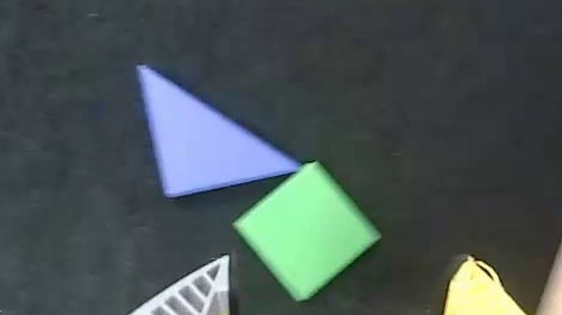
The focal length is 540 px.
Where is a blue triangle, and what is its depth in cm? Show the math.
Pixel: (205, 143)
Opposite edges: (168, 195), (220, 113)
Size in the image = sqrt((220 - 168)^2 + (195 - 113)^2) = 97 px
True size: about 3.5 cm
Distance from the camera = focal length * true size / size in the image = 540 * 3.5 / 97 = 19.5 cm
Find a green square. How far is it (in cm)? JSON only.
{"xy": [308, 230], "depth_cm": 19.0}
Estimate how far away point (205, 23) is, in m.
0.194
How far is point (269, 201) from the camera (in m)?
0.190
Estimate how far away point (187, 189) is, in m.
0.192
